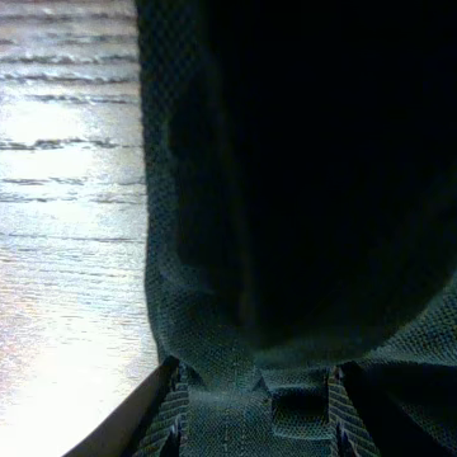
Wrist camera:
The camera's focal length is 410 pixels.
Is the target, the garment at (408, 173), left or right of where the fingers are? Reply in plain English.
Going by the photo, right.
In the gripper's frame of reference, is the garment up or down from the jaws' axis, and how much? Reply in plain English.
The garment is 2.2 inches up.
